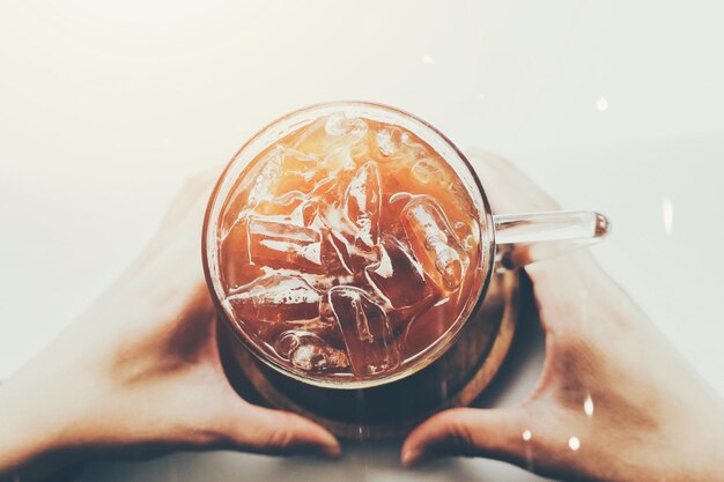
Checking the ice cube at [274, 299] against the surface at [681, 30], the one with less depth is the ice cube at [274, 299].
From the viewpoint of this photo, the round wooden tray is 35.3 cm away.
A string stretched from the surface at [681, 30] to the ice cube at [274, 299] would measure 19.9 cm.
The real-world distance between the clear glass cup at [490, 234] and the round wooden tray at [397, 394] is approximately 7.4 cm.
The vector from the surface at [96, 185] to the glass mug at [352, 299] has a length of 13.3 cm.
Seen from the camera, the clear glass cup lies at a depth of 31.5 cm.
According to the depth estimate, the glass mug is 31.1 cm from the camera.
